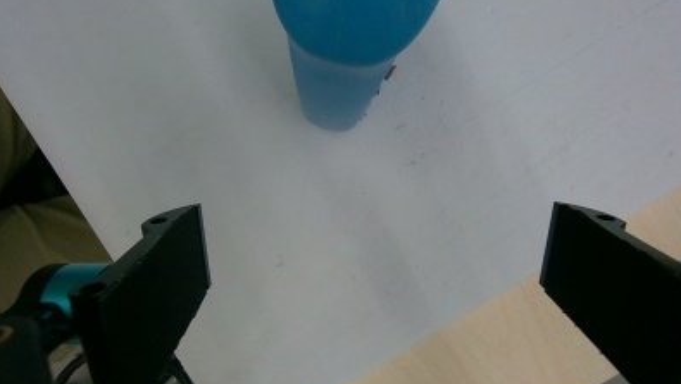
<question>What's the distance to the surface at (562, 381) from the camera position?</question>
<answer>Somewhere near 11.4 in.</answer>
<question>camera to the surface at (680, 250) distance pls</question>
<answer>Its depth is about 11.1 in.</answer>
<question>Measure the straight-line distance from the surface at (674, 33) to the surface at (604, 59).</question>
<answer>It's about 2.1 in.</answer>
<question>I wonder if the surface at (66, 252) is further away from the camera than the surface at (587, 312). Return a boolean.</question>
<answer>True</answer>
<question>Is the surface at (49, 81) less than 20 in away from where the picture was taken? Return a boolean.</question>
<answer>True</answer>
